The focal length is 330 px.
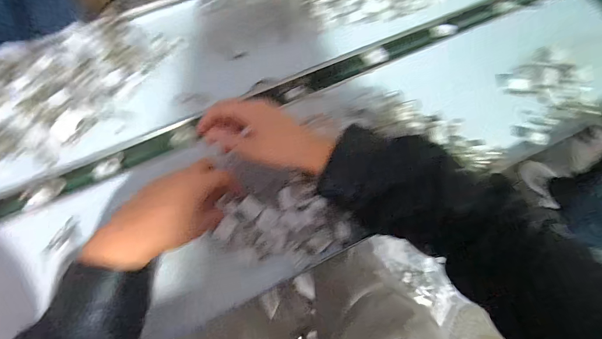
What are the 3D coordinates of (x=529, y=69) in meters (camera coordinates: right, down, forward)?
(0.339, -0.148, 0.485)

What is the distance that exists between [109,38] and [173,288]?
36.0cm

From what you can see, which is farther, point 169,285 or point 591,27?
point 591,27

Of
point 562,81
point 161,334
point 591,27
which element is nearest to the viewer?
point 161,334

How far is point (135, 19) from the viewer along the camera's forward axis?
0.495 metres

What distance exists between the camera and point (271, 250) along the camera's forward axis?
1.237 feet

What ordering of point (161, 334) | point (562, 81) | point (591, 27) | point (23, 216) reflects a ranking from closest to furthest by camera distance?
point (161, 334)
point (23, 216)
point (562, 81)
point (591, 27)

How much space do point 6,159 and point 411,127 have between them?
1.748 feet

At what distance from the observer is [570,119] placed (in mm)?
447

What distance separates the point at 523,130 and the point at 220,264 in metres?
0.431

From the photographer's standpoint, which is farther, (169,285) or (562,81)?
(562,81)

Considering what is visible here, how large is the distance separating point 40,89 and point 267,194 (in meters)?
0.337

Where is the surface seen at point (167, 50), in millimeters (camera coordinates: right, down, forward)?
(-201, -179, 496)

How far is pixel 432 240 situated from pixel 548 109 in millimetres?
265

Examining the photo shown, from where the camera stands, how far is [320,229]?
380mm

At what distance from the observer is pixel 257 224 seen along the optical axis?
39.3cm

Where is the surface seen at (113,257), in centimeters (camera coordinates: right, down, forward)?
(-15.2, 7.1, 27.3)

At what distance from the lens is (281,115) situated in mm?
428

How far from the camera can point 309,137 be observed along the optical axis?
1.337 feet

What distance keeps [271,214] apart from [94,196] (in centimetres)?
23.2

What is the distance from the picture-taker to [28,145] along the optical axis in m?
0.436

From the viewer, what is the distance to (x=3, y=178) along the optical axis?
0.428m

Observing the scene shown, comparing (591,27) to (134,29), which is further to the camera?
(591,27)
